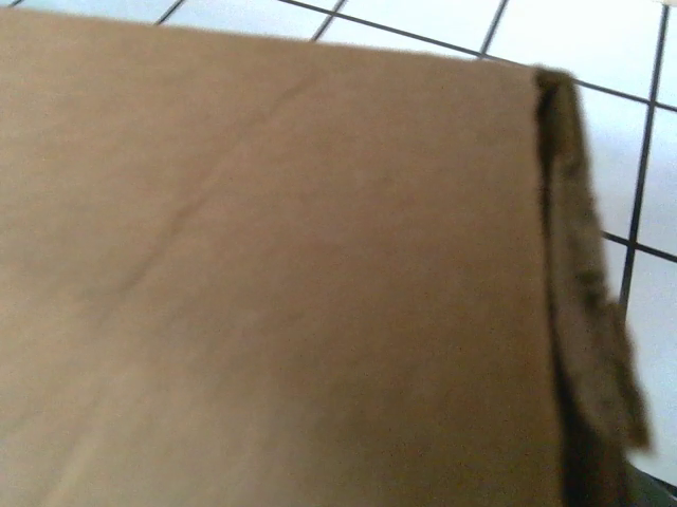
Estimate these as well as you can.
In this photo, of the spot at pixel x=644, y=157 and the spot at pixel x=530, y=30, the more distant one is the spot at pixel x=530, y=30.
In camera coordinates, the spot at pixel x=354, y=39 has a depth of 26 centimeters.
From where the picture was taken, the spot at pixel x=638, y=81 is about 24 centimeters away.
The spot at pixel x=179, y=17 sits 27 centimeters from the camera.
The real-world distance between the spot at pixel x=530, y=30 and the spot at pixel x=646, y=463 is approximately 25 centimeters.
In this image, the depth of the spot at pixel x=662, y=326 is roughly 18 centimeters.
